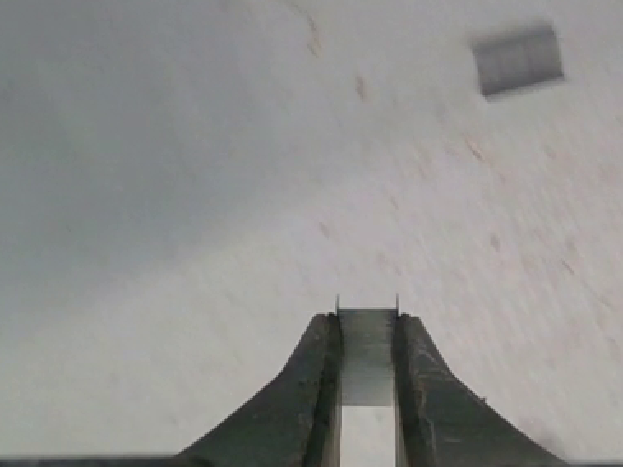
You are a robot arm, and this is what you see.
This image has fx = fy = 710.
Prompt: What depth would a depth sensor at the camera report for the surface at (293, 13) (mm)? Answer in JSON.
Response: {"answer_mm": 195}

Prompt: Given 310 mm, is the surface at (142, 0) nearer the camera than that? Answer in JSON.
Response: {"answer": true}

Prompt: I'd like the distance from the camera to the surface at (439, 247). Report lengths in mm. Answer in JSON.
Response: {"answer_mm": 212}

